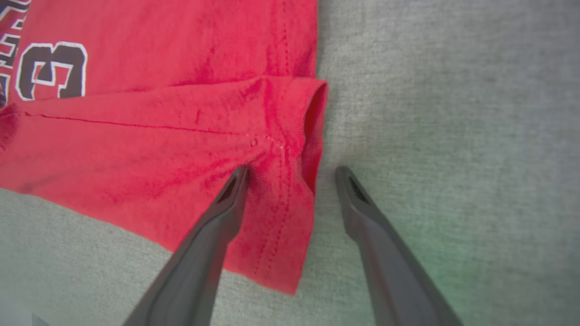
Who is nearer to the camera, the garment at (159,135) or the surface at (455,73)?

That's the surface at (455,73).

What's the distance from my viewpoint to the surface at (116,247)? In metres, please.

Roughly 0.137 metres.

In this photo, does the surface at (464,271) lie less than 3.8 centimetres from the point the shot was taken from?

nope

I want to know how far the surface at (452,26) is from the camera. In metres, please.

Around 0.080 metres.

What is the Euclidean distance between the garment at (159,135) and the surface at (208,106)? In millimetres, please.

About 34 millimetres.

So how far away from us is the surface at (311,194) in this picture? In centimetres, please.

It's about 9.7 centimetres away.

